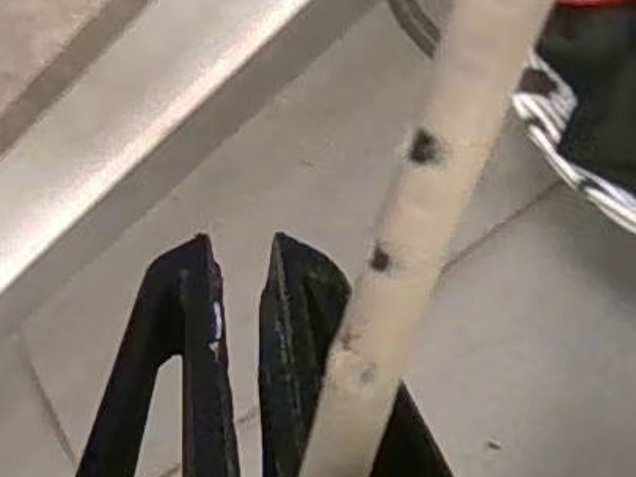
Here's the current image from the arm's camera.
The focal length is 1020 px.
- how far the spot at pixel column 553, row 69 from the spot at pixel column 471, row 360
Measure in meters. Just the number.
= 0.367
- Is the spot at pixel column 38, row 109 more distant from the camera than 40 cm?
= yes
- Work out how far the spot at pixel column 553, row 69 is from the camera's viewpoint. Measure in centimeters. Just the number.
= 57.9
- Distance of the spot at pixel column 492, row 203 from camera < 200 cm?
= yes
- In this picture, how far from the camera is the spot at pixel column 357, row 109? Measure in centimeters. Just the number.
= 97.4
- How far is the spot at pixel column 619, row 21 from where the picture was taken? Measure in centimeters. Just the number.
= 55.4
